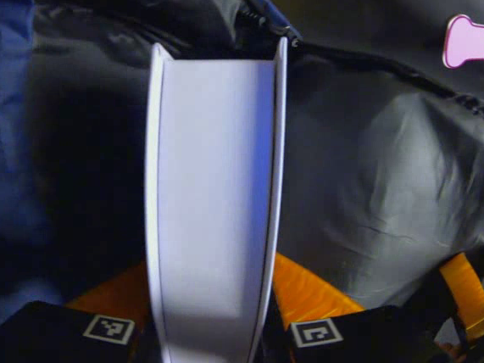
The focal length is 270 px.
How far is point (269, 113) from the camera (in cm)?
8.3
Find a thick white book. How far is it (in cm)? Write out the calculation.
Position in the image: (216, 103)
Edge pixels: (146, 213), (278, 219)
Size in the image = √((278 − 146)² + (219 − 213)²) = 132 px
True size ≈ 4.2 cm
Distance = focal length × true size / size in the image = 270 × 4.2 / 132 = 8.6 cm
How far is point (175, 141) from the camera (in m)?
0.084
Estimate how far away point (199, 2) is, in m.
0.140
